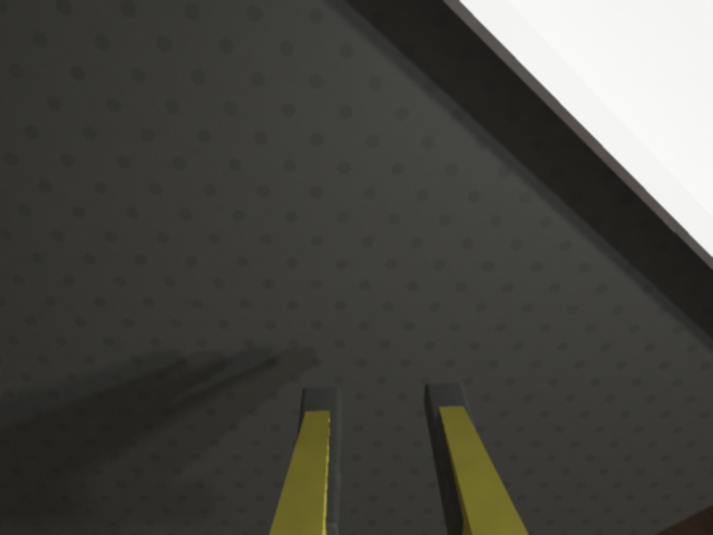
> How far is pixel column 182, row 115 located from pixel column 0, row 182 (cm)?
6.1 cm
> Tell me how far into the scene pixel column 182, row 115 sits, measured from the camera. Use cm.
15.0 cm
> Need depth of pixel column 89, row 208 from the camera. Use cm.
16.3 cm
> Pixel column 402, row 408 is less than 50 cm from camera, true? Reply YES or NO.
YES
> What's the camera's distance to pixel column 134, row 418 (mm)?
203 mm
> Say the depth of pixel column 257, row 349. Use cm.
19.0 cm
